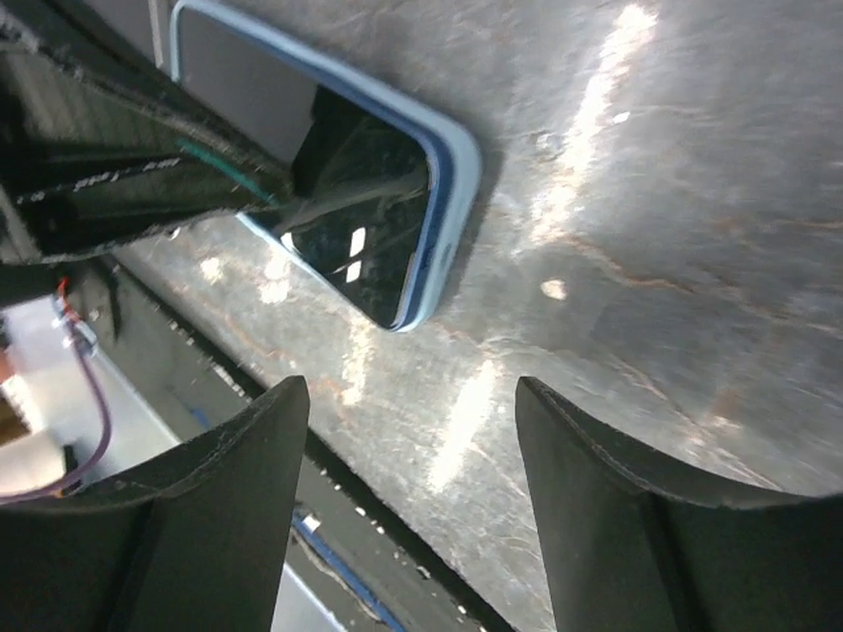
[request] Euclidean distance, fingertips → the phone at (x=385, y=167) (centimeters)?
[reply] about 6.8 centimetres
